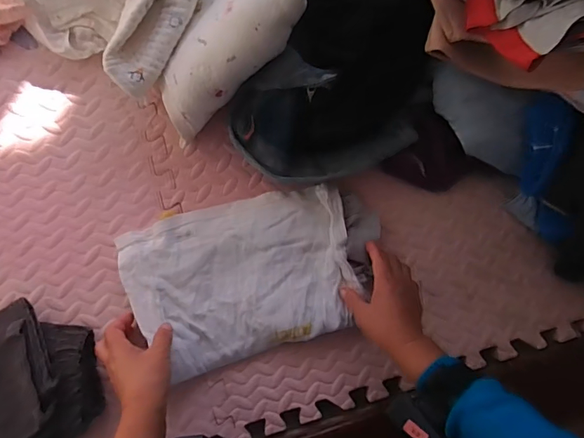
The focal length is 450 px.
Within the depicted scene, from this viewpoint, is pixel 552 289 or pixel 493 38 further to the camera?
pixel 552 289

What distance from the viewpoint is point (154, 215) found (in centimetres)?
60.3

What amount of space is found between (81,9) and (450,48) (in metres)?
0.473

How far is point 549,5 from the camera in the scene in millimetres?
473

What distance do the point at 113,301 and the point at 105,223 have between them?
102 mm

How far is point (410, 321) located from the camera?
1.698 feet

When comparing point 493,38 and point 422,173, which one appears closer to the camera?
point 493,38

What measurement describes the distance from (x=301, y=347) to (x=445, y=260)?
9.30 inches

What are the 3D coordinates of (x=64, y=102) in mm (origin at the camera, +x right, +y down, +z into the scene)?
(-303, -156, 603)

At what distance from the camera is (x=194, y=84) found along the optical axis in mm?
534

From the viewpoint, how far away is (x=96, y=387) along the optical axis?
555 mm

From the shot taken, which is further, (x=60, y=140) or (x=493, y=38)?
(x=60, y=140)

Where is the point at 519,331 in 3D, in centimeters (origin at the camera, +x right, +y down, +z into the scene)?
(31.5, 15.6, 62.4)

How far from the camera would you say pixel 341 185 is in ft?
1.997

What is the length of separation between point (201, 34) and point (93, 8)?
17.7 cm

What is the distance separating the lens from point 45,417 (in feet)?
1.658

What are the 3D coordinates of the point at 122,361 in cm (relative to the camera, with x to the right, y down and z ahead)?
(-18.2, 15.3, 48.6)

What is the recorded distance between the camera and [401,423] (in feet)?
1.510

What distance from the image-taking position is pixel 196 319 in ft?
1.875

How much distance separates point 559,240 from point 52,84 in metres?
0.709

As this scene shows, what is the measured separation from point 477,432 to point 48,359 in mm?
463
